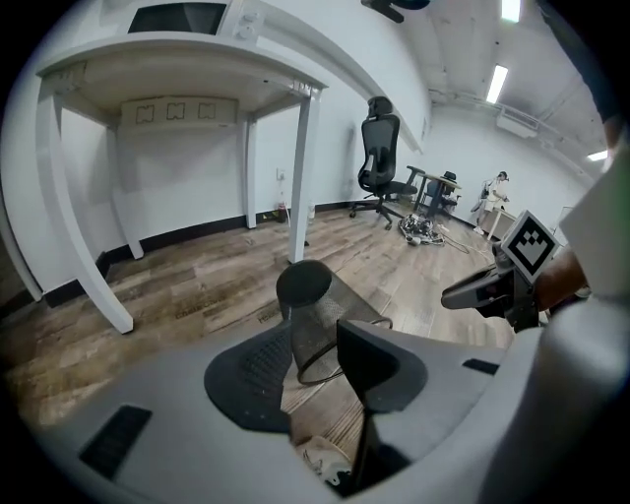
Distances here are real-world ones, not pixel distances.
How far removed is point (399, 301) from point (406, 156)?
3.475m

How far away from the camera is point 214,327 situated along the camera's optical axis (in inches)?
14.78

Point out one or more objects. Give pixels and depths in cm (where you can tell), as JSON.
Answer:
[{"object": "black office chair", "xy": [379, 162], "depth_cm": 119.6}, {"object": "white desk", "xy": [176, 60]}]

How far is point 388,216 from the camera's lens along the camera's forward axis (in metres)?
1.388

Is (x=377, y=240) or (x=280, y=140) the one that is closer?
(x=280, y=140)

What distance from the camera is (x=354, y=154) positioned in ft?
4.916

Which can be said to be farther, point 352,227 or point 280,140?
point 352,227

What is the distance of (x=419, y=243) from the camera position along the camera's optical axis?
46.22 inches

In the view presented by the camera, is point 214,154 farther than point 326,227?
No

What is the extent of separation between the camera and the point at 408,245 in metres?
1.094

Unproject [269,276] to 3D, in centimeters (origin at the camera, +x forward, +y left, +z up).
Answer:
(61.7, 18.8, -11.3)

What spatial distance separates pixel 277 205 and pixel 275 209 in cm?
3.5

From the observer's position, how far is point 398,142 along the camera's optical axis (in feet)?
6.937

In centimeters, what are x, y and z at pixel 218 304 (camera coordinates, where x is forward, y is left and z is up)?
(44.8, 33.1, -19.2)

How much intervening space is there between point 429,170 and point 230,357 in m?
5.149

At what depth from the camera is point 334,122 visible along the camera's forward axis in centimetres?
108.6

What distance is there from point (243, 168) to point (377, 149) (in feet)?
3.908

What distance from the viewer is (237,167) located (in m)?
0.788
